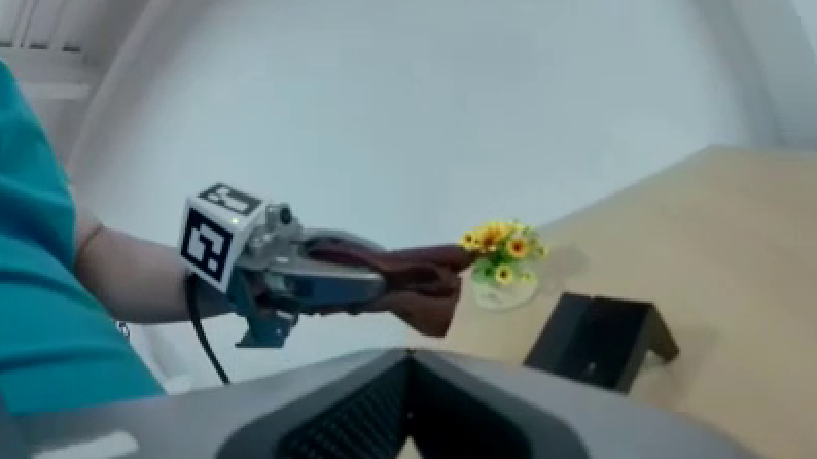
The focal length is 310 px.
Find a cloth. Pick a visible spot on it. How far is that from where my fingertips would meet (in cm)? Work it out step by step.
Where the fingertips would meet: at (387, 352), depth ≈ 10.7 cm
Cloth: at (420, 278), depth ≈ 27.1 cm
Forward = object depth − fingertip depth = 27.1 − 10.7 = 16.4 cm
Right of the fingertips ≈ 2.0 cm
Down from the fingertips ≈ 1.2 cm
Distance = √(forward² + right² + down²) = √(16.4² + 2.0² + 1.2²) = 16.6 cm
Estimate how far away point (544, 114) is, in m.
0.858
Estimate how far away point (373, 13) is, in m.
0.943
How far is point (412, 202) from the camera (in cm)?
103.3
